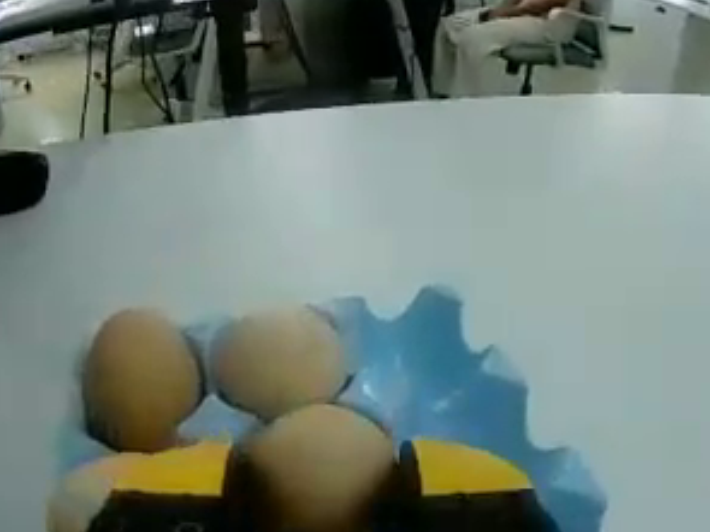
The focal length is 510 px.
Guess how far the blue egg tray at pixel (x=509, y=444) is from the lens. 14.5 centimetres from the camera.
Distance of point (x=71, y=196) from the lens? 29.9 centimetres.
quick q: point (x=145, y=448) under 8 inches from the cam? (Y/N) Y
